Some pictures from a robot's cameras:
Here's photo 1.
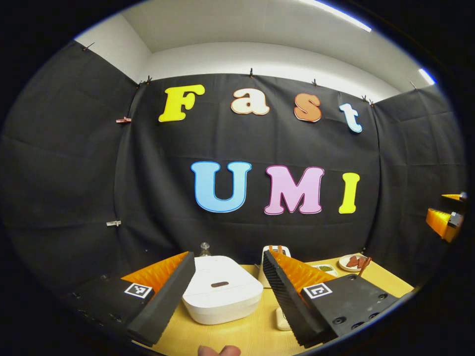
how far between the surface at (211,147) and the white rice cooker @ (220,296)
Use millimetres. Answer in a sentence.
The distance separating the surface at (211,147) and the white rice cooker @ (220,296) is roughly 790 mm.
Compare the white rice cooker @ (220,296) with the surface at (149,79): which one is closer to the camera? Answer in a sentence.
Between the white rice cooker @ (220,296) and the surface at (149,79), the lens is nearest to the white rice cooker @ (220,296).
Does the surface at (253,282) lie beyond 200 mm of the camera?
Yep.
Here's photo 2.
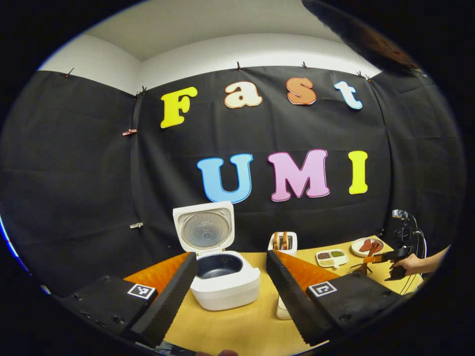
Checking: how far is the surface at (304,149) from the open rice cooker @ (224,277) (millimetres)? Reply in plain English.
Straight-line distance, the surface at (304,149) to the open rice cooker @ (224,277): 814 mm.
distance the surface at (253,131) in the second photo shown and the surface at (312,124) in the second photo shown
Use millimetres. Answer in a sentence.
Measured in 3D, the distance from the surface at (253,131) in the second photo shown to the surface at (312,124) in the second photo shown is 373 mm.
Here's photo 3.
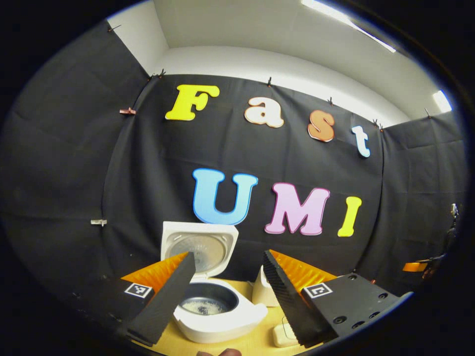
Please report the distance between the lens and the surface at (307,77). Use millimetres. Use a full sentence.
The distance from the camera to the surface at (307,77) comes out to 981 mm.
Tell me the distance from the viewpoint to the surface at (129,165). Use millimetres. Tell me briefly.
The depth at the surface at (129,165) is 753 mm.
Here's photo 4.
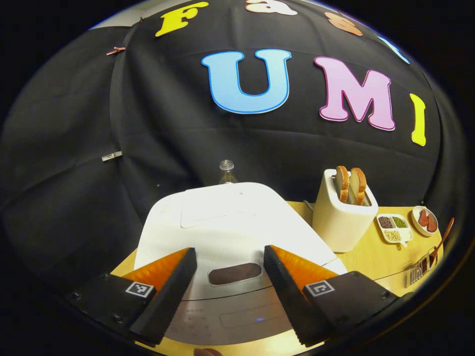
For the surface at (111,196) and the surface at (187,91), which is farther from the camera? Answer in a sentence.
Of the pair the surface at (111,196) and the surface at (187,91), the one farther out is the surface at (111,196).
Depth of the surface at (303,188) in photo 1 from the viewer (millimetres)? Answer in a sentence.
Looking through the camera, the surface at (303,188) in photo 1 is about 851 mm away.
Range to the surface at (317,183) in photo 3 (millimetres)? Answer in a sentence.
The surface at (317,183) in photo 3 lies at roughly 823 mm from the camera.
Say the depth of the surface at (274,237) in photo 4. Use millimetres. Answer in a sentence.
From the look of it, the surface at (274,237) in photo 4 is 193 mm from the camera.
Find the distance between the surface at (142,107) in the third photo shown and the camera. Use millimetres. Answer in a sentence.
Relative to the camera, the surface at (142,107) in the third photo shown sits at a depth of 793 mm.
